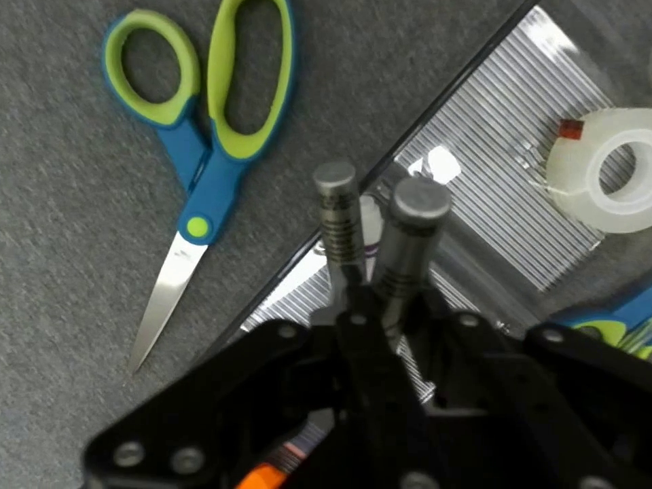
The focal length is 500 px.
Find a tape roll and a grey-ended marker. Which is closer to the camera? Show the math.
Tape roll: at (625, 211), depth ≈ 23.3 cm
Grey-ended marker: at (420, 202), depth ≈ 12.4 cm
Comparison: 12.4 < 23.3
Answer: grey-ended marker
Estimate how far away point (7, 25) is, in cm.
23.1
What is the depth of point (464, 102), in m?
0.241
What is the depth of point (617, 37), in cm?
23.2
